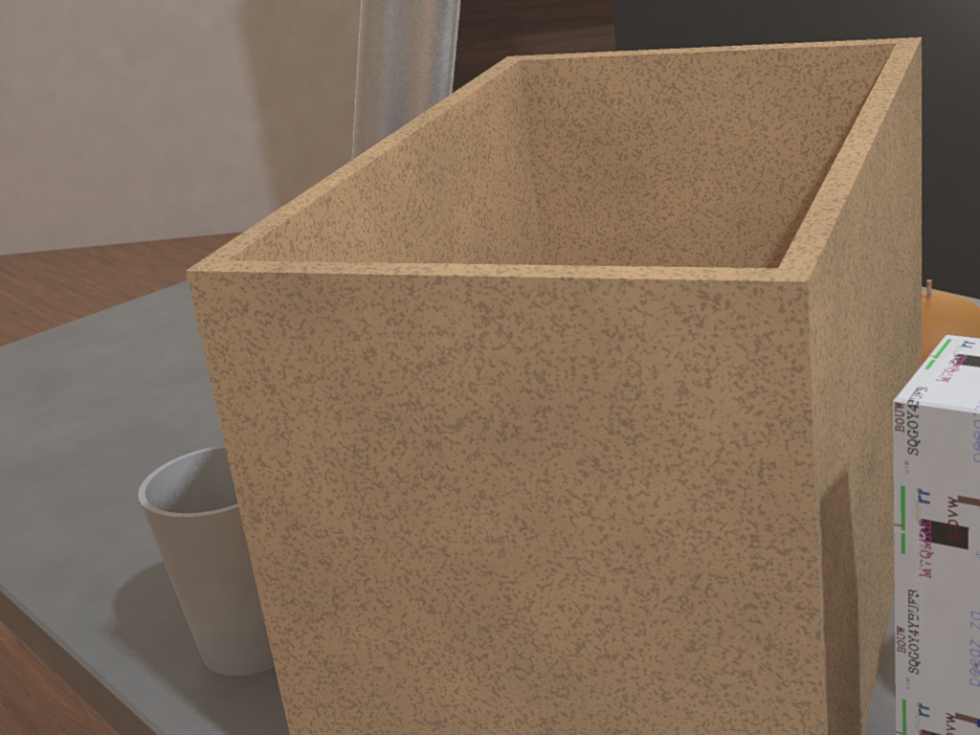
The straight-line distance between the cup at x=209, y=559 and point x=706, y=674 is 238 millimetres.
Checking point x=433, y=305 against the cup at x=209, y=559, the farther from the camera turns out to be the cup at x=209, y=559.
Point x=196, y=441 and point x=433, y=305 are 463 millimetres apart.
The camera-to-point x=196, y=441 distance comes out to 856 millimetres.
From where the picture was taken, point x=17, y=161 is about 3315 millimetres away.
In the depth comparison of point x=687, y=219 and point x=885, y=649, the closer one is point x=885, y=649.
